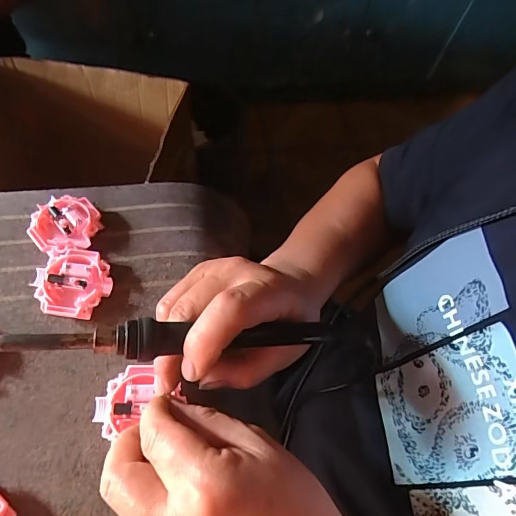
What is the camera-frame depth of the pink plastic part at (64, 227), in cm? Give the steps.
Edges: (27, 228), (103, 227)
True span across the line of sight: about 6.1 cm
Span in pixels = sqrt((103 - 27)^2 + (228 - 227)^2) = 76 px
Focal length: about 390 px
Depth = focal length * true span / span in pixels = 390 * 6.1 / 76 = 31.3 cm
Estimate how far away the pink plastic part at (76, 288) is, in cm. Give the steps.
Edges: (29, 285), (113, 285)
True span across the line of sight: about 6.2 cm
Span in pixels = 113 - 29 = 84 px
Depth = focal length * true span / span in pixels = 390 * 6.2 / 84 = 28.8 cm
